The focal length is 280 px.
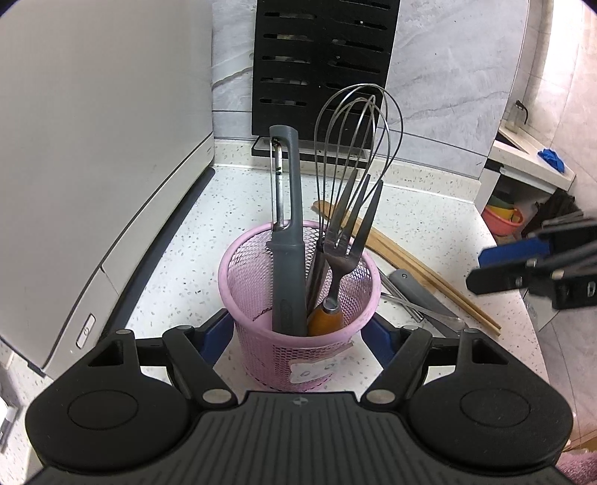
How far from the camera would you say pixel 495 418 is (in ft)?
0.14

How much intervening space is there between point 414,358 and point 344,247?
81 millimetres

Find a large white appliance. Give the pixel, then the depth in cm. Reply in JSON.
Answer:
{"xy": [93, 149], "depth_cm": 14.5}

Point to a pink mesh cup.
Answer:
[261, 298]

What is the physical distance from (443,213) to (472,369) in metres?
0.38

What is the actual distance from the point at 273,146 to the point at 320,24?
0.724 ft

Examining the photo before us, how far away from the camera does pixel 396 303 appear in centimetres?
26.0

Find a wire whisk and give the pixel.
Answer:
(358, 149)

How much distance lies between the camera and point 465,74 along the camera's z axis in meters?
0.29

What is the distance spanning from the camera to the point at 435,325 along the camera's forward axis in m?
0.24

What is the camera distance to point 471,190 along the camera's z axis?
0.41 m

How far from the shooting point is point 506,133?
1.06 metres

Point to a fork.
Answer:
(345, 241)

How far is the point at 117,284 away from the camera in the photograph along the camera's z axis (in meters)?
0.20

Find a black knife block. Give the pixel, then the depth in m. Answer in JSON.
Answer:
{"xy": [321, 67], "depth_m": 0.279}

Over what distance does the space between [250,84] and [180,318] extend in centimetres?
31.8

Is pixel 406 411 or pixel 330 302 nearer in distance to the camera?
pixel 406 411

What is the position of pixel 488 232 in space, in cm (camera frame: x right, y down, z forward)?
(29.6, -2.6, 36.5)

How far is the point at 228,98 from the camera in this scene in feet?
1.18

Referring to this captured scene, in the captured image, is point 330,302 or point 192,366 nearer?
point 192,366

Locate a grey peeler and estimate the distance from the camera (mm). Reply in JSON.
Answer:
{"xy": [287, 231], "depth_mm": 157}

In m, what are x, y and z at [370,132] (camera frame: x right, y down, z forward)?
(0.091, -0.151, 0.329)
